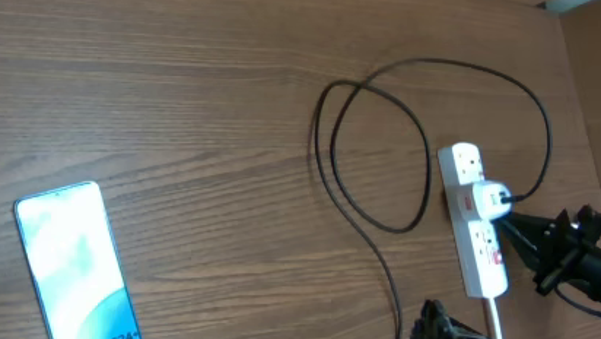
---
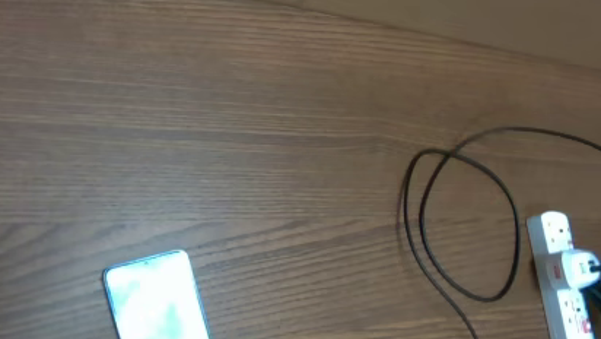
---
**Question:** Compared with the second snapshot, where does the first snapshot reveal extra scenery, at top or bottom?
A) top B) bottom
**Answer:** B

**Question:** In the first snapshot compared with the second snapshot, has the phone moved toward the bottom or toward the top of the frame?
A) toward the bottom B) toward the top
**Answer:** B

